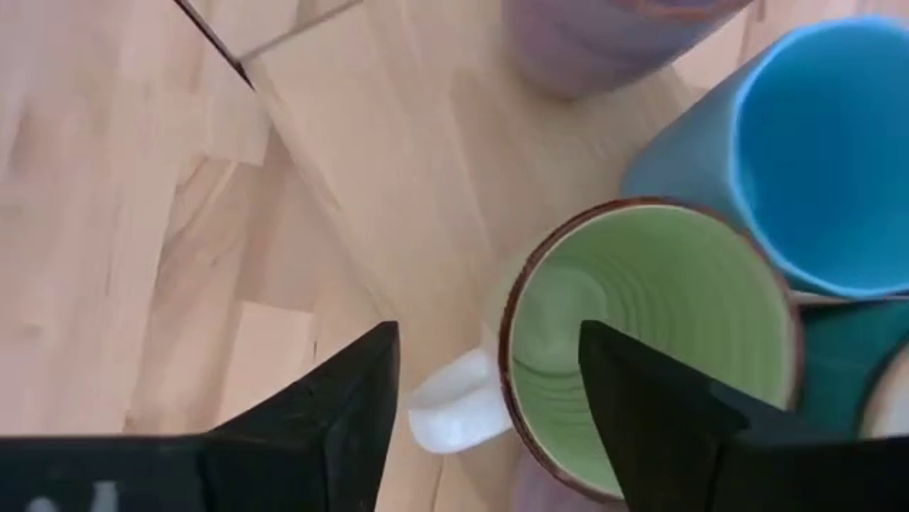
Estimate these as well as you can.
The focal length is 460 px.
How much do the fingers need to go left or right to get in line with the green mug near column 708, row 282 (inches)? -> Close to 2.9 in right.
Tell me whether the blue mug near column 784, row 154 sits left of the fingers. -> no
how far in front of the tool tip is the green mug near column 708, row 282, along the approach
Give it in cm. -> Around 4.2 cm forward.
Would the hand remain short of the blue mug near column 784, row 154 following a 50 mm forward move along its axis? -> yes
